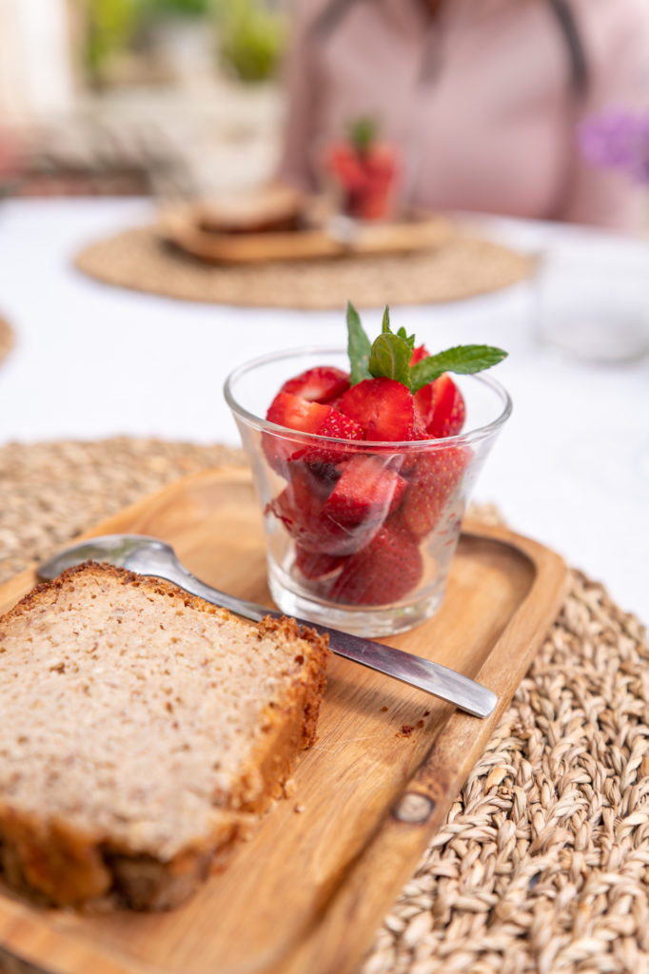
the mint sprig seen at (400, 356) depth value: 16.3in
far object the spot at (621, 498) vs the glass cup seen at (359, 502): The spot at (621, 498)
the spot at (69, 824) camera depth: 13.0in
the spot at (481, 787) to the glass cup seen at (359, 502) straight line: 3.7in
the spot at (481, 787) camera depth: 15.3in
